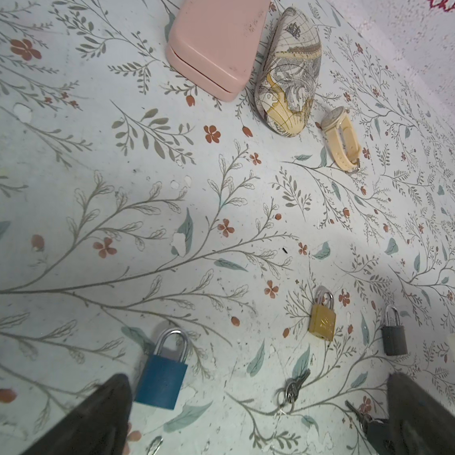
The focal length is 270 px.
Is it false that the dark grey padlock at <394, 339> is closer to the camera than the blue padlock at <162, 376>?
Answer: Yes
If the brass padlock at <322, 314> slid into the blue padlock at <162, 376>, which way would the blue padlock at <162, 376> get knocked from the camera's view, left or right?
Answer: Left
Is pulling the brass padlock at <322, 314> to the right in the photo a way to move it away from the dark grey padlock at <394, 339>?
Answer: No
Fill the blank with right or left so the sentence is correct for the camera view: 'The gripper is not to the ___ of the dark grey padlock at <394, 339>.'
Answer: Right
